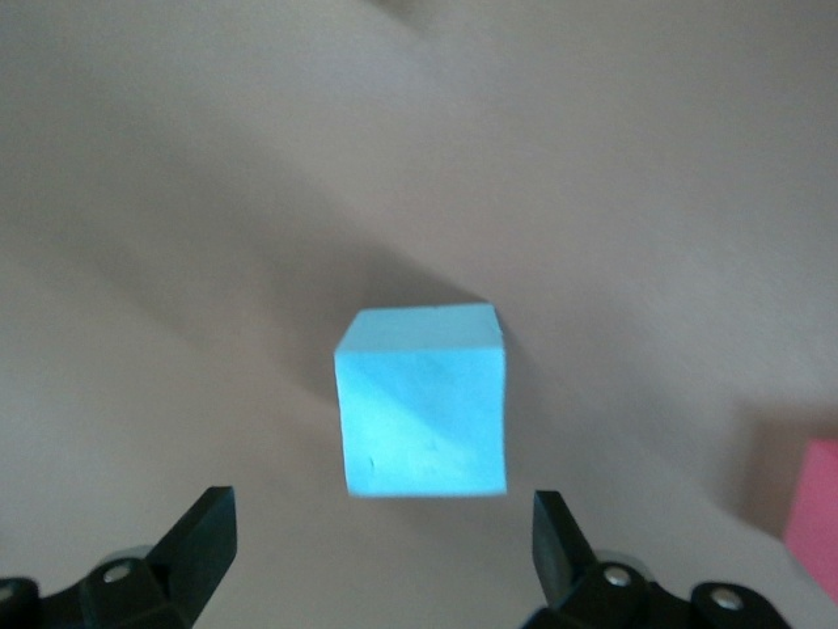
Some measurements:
the move, not forward, that aims the claw at the pink-red cube?

Lining up the fingers on the pink-red cube means moving them 19.5 cm right and 4.7 cm down.

In the direction the fingers point, how far is the pink-red cube ahead of the jaws?

The fingertips would draw even with the pink-red cube after a forward move of 6.4 cm.

